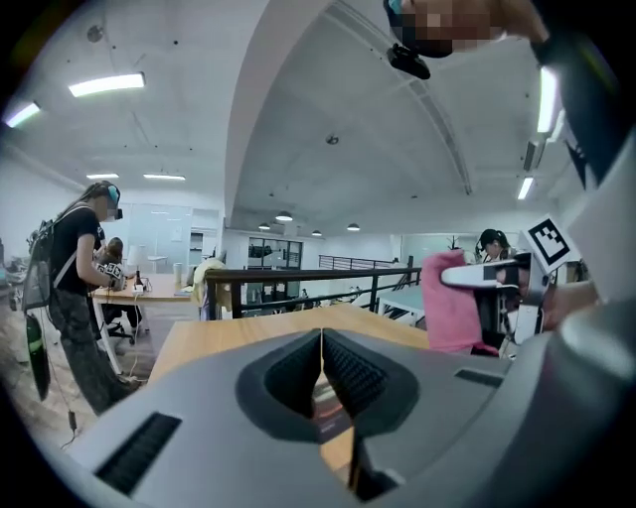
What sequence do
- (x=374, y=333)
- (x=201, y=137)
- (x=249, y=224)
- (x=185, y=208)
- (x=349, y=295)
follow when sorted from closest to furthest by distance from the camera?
(x=374, y=333) → (x=349, y=295) → (x=201, y=137) → (x=185, y=208) → (x=249, y=224)

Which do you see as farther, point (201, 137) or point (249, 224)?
point (249, 224)

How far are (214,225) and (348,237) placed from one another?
5293mm

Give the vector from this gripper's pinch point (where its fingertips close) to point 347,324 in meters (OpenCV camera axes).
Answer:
(0.160, 0.338, 0.671)

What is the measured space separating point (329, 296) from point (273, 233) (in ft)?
19.206

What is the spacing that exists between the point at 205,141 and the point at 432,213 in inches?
250.04

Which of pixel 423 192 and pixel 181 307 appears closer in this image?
pixel 181 307

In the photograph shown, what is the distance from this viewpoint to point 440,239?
4248 mm

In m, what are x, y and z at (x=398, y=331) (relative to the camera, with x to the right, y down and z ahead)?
(0.431, 0.408, 0.683)

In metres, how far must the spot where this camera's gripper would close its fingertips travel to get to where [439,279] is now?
0.184

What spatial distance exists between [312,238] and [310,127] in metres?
5.272

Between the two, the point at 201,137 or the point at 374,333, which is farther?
the point at 201,137

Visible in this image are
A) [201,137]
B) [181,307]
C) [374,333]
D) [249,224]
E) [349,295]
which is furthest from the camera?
[249,224]

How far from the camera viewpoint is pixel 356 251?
20.728 ft

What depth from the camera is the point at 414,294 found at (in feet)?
4.835

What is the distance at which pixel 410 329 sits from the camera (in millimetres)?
695

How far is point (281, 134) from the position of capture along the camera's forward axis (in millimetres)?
2342

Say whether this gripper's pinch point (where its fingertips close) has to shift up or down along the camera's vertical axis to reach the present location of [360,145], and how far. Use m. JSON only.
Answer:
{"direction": "up", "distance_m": 2.212}

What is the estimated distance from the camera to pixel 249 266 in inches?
234.16

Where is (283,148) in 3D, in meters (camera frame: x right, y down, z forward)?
(-0.704, -2.253, 2.729)

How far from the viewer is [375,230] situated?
518.6 cm

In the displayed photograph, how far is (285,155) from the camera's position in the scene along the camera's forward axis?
2.948 metres

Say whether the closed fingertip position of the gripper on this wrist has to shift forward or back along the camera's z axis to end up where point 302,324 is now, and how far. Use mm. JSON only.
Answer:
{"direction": "forward", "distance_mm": 650}

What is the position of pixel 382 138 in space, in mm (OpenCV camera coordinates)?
(1191, -2147, 2216)

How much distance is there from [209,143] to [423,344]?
4.661 metres

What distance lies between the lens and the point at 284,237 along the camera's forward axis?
6.761 meters

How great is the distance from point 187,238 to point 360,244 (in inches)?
245.87
